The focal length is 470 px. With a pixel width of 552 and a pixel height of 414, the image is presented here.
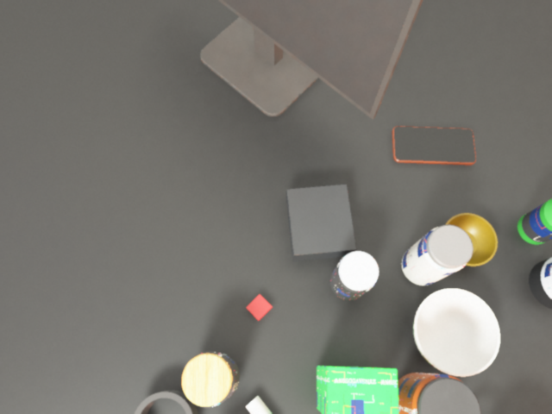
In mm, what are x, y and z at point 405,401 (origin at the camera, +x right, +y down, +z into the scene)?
(186, 278, 669)

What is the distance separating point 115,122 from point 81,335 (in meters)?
0.402

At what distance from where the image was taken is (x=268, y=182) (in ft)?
2.875

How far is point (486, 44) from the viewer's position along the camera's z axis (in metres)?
0.976

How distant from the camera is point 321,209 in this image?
0.809 m

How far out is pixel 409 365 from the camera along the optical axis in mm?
774

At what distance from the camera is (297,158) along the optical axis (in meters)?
0.892

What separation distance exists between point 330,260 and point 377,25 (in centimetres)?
39.6

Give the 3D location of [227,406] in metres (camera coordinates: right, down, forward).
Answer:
(-0.079, 0.322, 0.753)

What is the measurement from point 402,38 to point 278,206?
0.369 meters

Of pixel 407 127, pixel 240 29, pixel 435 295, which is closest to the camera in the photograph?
pixel 435 295

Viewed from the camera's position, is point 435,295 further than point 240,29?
No

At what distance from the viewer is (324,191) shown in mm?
820

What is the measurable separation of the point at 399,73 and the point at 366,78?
25.4cm

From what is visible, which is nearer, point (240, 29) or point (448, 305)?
point (448, 305)

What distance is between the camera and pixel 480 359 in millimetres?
745

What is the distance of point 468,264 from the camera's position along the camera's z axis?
0.793m

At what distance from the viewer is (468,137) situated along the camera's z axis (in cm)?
89.8

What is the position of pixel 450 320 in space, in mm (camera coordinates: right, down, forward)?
(296, 192, 793)

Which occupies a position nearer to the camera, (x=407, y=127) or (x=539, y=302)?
(x=539, y=302)

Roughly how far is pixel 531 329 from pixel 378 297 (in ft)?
0.860

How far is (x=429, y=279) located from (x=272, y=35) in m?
0.505

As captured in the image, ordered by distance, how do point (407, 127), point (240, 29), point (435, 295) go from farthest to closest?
point (240, 29)
point (407, 127)
point (435, 295)
